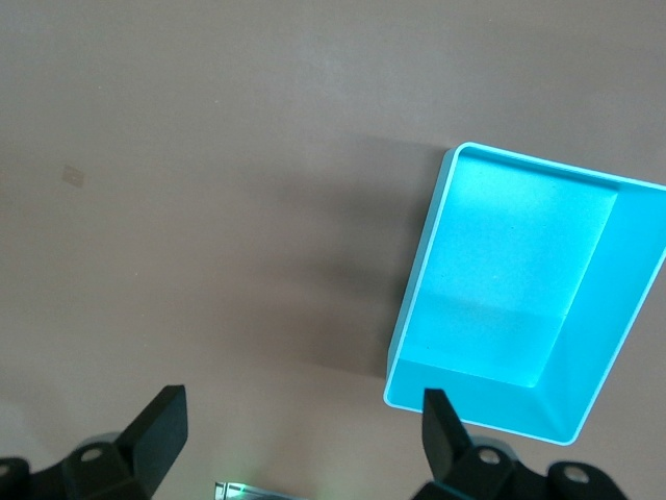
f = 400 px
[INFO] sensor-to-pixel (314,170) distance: 51.9 cm
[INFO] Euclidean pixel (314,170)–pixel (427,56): 19.0 cm
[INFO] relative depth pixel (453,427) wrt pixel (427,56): -35.2 cm
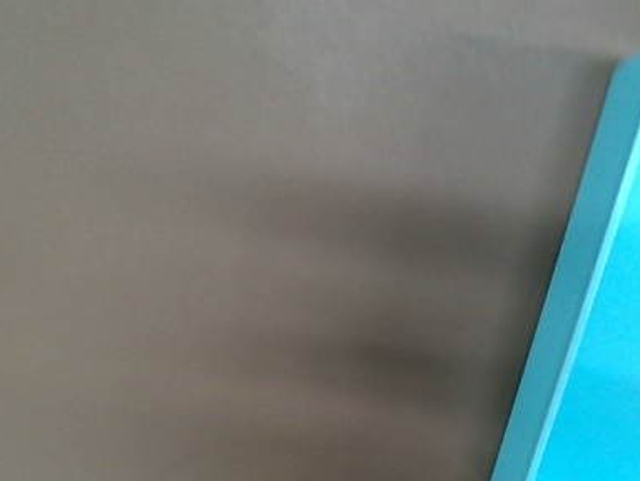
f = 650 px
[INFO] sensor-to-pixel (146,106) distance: 41.3 cm
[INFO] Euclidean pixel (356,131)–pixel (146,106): 13.0 cm
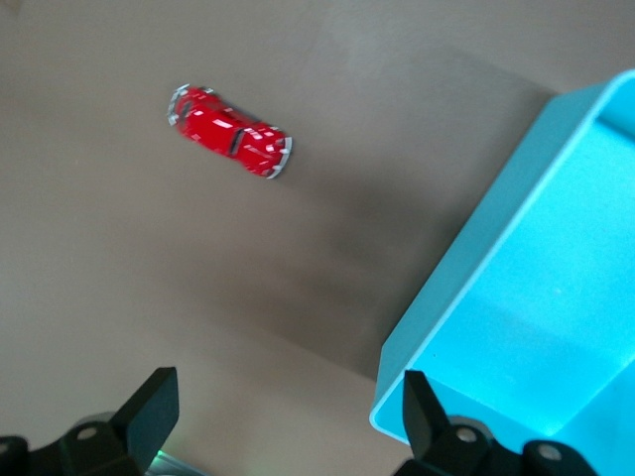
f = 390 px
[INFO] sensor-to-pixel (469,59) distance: 31.9 cm
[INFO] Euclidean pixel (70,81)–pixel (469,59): 37.1 cm
